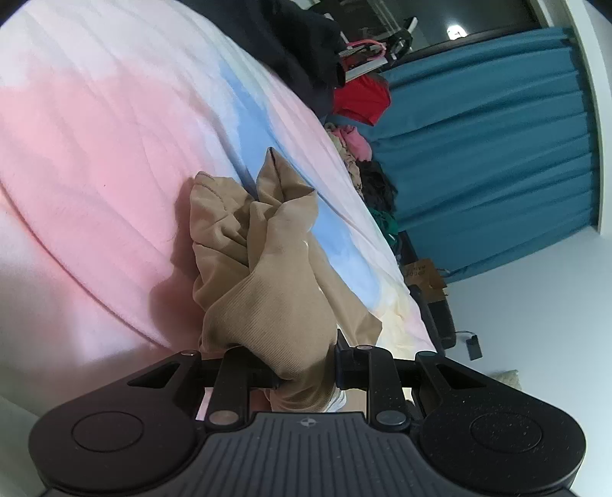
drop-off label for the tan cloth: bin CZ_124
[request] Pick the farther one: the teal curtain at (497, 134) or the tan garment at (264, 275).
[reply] teal curtain
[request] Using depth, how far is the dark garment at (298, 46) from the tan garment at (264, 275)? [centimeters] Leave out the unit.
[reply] 48.4
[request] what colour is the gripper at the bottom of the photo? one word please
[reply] black
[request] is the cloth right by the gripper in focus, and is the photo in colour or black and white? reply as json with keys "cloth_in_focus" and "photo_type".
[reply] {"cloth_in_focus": true, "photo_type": "colour"}
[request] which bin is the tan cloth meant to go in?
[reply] bin CZ_124
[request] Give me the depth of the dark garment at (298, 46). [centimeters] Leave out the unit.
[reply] 39.3
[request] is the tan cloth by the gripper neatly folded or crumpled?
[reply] it's crumpled up in a bunch.
